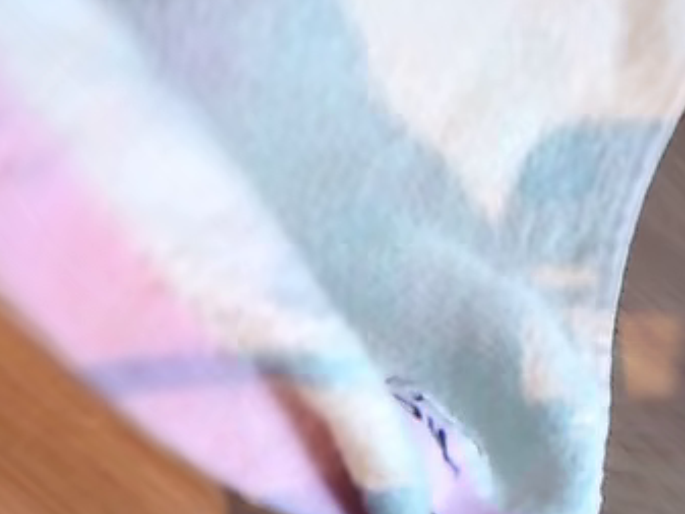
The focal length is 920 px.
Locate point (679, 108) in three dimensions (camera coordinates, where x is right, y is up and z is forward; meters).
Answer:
(0.068, 0.030, 0.186)

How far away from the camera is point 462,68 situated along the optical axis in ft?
0.599

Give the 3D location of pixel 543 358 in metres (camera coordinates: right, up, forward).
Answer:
(0.040, -0.020, 0.179)

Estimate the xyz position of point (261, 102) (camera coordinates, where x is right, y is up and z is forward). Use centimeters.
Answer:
(-1.6, 3.0, 18.3)

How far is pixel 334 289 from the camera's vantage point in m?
0.182

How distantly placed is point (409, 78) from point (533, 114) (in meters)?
0.025

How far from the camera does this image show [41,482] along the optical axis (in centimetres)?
19.8

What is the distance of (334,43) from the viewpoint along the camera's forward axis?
182 mm

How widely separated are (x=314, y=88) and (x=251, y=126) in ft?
0.047

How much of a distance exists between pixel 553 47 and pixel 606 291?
49 millimetres

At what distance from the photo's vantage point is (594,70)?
0.601 feet

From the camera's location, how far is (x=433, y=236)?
0.183 meters

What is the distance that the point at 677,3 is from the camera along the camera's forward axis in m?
0.183

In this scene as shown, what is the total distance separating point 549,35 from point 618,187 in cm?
3.3

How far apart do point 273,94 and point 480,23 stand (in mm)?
42

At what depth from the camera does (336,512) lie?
11.9 centimetres

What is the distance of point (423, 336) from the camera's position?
18.1 cm

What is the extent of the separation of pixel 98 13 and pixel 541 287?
3.94 inches
